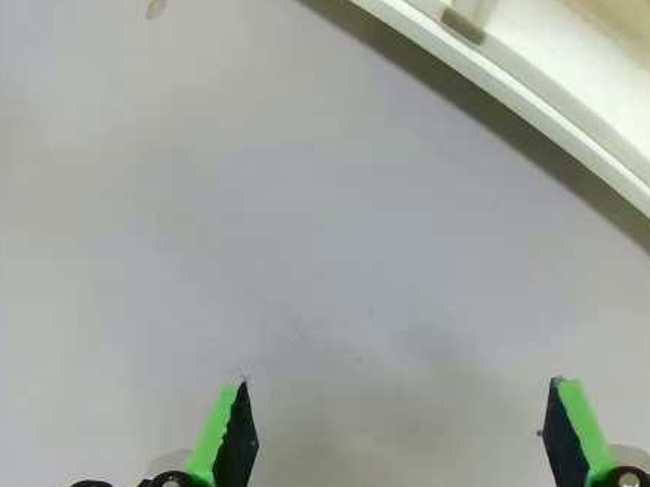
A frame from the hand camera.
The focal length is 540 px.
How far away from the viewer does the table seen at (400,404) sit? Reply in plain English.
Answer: Its depth is about 245 millimeters.
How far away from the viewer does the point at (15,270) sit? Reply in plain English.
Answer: Its depth is about 252 millimeters.
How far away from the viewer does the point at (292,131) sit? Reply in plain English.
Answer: Its depth is about 265 millimeters.
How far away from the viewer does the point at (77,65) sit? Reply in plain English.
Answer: Its depth is about 270 millimeters.
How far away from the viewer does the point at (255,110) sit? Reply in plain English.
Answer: Its depth is about 266 millimeters.
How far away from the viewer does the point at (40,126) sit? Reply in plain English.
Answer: Its depth is about 264 millimeters.
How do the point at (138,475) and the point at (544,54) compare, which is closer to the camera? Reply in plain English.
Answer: The point at (544,54) is the nearer one.
